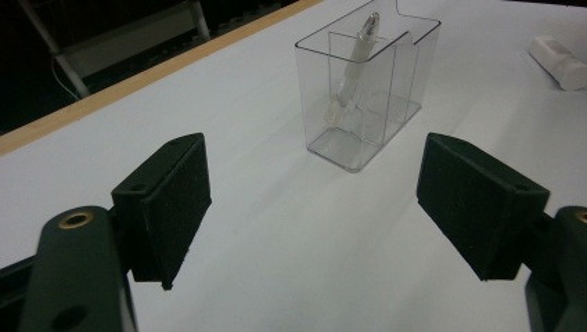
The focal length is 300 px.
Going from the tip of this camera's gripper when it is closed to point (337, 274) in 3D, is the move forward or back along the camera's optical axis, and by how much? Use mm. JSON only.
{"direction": "forward", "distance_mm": 90}

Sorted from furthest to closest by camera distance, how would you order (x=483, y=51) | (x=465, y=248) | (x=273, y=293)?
(x=483, y=51) → (x=273, y=293) → (x=465, y=248)

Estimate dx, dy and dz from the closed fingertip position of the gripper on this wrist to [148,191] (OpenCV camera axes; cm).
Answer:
(-4.0, 1.1, -3.5)

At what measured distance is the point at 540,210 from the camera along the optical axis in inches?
2.64

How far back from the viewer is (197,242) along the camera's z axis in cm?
22.9

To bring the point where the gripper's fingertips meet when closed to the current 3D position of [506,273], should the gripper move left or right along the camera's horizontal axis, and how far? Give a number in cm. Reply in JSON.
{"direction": "right", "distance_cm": 5.0}

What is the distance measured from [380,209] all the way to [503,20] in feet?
1.39

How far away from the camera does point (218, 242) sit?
22.6 cm

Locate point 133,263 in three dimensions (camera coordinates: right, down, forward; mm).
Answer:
(-41, 25, 77)

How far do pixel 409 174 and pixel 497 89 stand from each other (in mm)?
172

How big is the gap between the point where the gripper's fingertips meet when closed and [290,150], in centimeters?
18.6

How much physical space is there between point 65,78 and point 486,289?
1.88 metres

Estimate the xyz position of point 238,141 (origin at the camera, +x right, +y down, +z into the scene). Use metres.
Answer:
(-0.057, -0.025, 0.312)

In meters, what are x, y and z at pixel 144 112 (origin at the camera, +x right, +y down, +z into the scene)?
(-0.187, -0.067, 0.376)

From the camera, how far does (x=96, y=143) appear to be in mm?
341

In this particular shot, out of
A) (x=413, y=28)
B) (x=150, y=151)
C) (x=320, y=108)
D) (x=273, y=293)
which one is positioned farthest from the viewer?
(x=150, y=151)

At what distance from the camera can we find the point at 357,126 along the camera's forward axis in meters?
0.23

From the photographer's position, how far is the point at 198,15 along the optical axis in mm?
1780

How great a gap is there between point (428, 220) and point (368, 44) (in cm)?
13.1

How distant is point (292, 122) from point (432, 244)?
184mm

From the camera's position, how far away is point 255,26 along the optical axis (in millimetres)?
578

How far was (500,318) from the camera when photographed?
0.17 meters

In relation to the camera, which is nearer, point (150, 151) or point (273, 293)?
point (273, 293)

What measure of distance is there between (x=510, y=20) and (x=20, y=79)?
1918 mm

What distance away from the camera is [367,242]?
0.21 m

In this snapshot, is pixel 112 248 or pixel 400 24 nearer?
pixel 112 248

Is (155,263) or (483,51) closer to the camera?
(155,263)
